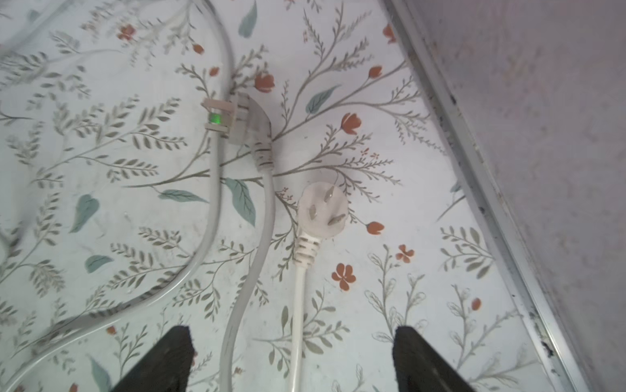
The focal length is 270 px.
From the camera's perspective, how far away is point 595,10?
142 millimetres

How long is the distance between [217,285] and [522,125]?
0.817ft

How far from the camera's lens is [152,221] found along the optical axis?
0.672 feet

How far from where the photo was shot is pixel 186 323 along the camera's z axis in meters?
0.199

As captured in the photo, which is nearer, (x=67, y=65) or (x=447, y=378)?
(x=447, y=378)

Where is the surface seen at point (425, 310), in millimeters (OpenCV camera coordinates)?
(77, 74, 198)

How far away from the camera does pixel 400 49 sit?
0.691 ft

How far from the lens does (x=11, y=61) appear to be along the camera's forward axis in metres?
0.215

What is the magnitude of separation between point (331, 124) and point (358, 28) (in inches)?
2.94

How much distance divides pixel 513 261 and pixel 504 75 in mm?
144

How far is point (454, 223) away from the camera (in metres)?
0.202

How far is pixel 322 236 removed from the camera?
0.174m

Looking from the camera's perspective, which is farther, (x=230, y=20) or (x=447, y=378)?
(x=230, y=20)

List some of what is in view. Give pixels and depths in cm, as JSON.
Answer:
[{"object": "white plug", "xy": [322, 210], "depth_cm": 17.6}]

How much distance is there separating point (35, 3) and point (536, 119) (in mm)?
416

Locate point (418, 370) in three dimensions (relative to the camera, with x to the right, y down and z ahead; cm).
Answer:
(3.0, 4.7, 8.3)

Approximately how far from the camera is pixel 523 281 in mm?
248

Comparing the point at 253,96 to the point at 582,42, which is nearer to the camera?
the point at 582,42
